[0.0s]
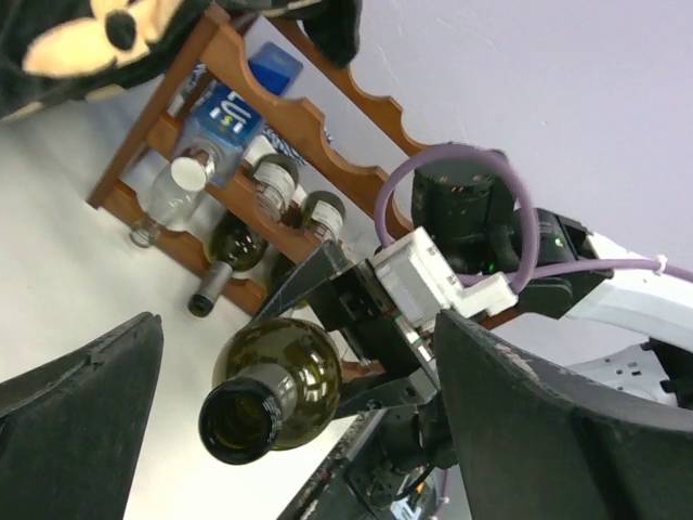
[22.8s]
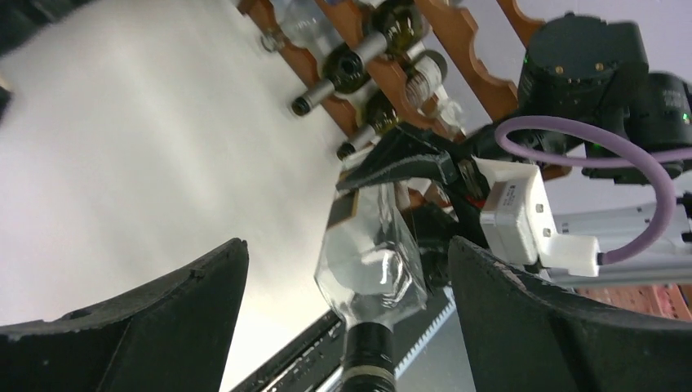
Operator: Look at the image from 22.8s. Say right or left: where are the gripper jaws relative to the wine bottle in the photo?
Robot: Left.
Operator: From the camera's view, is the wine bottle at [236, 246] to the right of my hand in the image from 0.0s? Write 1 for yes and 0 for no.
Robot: 0
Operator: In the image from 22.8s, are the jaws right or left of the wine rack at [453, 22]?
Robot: Left.
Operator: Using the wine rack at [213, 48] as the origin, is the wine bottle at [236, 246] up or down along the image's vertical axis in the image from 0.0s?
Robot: Down.
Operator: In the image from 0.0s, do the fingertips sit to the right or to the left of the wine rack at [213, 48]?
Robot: Right.
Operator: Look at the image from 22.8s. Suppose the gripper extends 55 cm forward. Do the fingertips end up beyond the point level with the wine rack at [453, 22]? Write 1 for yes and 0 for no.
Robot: 1
